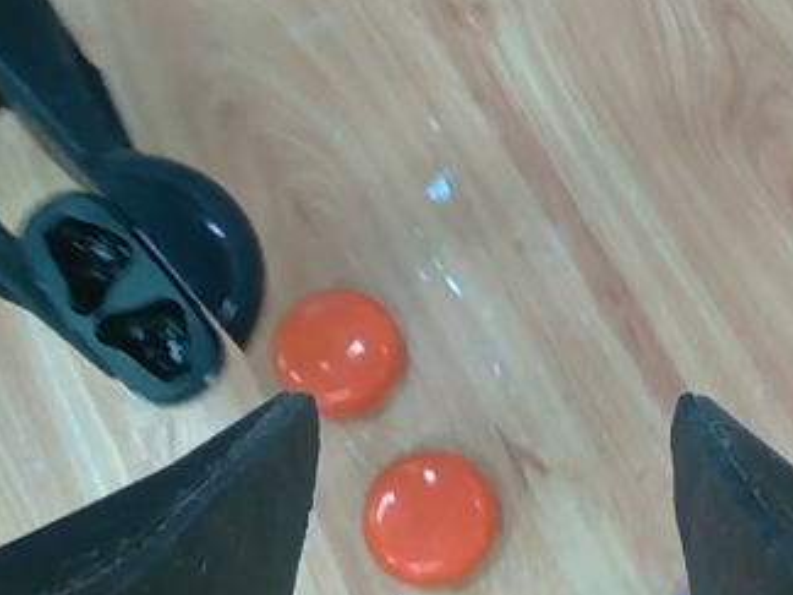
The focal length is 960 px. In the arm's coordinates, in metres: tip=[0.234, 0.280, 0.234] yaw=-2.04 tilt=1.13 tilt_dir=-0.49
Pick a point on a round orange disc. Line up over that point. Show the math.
Round orange disc: pixel (434, 515)
Where the gripper would land: (496, 496)
Offset right in the picture ≈ -0.022 m
Offset up in the picture ≈ -0.008 m
Picture right, in the arm's axes = (cos(yaw), sin(yaw)) = (cos(-2.04), sin(-2.04)) = (-0.452, -0.892)
Picture up, in the arm's axes = (-sin(yaw), cos(yaw)) = (0.892, -0.452)
Move = offset right * picture right + offset up * picture up = -0.022 * (-0.452, -0.892) + (-0.008) * (0.892, -0.452) = (0.003, 0.023) m
New position = tip + move = (0.234, 0.280) + (0.003, 0.023) = (0.237, 0.303) m
Length of the move = sqrt(0.003^2 + 0.023^2) = 0.023 m
Lined up to begin with (within 0.02 m)? 0.023 >= 0.02, so no
